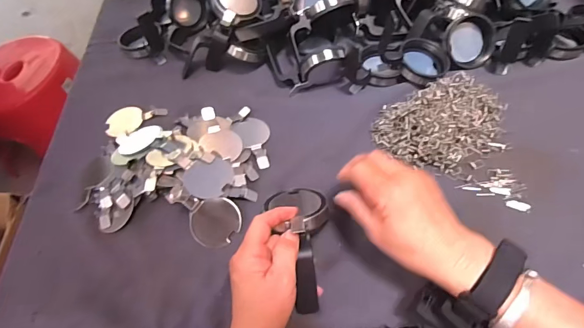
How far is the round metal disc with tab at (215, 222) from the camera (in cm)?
43.1
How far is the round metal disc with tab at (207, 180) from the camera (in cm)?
44.6
